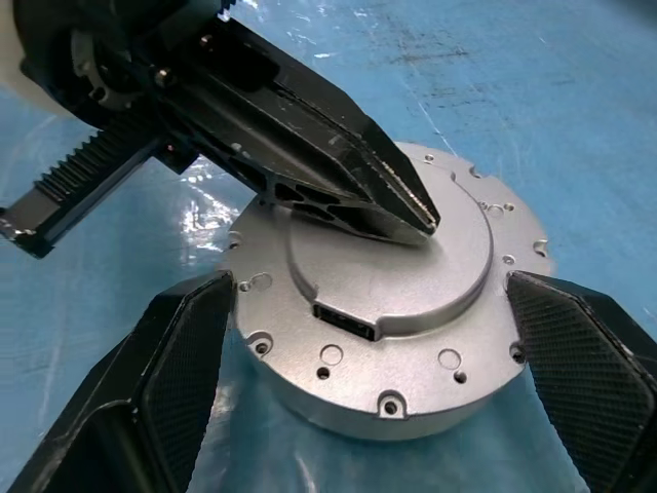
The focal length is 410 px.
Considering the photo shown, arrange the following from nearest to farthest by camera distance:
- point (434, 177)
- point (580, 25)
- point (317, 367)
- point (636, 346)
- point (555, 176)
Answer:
point (636, 346) < point (317, 367) < point (434, 177) < point (555, 176) < point (580, 25)

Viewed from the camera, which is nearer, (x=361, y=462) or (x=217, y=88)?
(x=217, y=88)

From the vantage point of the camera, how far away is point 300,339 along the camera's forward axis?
92 millimetres

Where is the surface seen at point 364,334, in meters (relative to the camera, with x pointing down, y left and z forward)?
(0.019, -0.009, 0.091)

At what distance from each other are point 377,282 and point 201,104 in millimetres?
59

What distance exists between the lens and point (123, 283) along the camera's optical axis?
0.503ft

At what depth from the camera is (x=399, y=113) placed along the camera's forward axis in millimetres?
225

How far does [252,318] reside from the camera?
9.5 centimetres

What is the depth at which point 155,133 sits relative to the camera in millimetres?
107

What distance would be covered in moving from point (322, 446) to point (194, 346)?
6.7 centimetres

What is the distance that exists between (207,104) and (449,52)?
226mm

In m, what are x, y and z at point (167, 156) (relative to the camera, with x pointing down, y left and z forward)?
(-0.027, 0.046, 0.119)

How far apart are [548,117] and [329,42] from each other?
14.7 centimetres

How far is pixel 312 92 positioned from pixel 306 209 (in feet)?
0.092

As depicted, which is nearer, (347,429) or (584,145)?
(347,429)

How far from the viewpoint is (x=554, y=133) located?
0.714 feet

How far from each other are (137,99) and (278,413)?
0.100 meters

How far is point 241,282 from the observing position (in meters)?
0.101

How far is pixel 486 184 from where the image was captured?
0.123m

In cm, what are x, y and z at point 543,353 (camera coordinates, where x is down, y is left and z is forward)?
(2.2, -4.6, 8.4)

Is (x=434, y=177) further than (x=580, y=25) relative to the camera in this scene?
No

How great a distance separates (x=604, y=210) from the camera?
183 millimetres

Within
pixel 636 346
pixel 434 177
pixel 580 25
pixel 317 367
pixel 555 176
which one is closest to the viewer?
pixel 636 346
